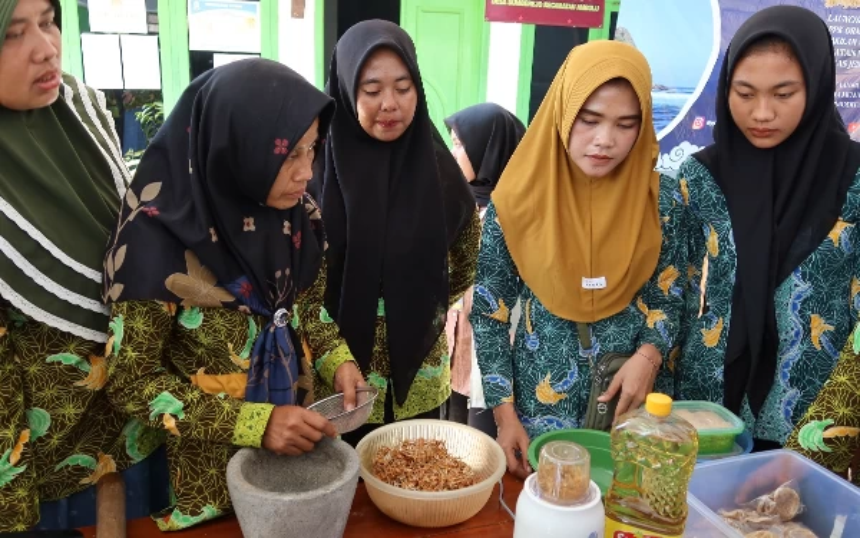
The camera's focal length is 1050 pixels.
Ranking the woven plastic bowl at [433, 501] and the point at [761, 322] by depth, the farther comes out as the point at [761, 322].
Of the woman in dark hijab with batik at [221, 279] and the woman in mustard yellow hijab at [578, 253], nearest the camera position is the woman in dark hijab with batik.
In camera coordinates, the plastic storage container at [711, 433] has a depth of 194 cm.
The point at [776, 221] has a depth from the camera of 224 cm.
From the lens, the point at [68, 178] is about 191 cm away.
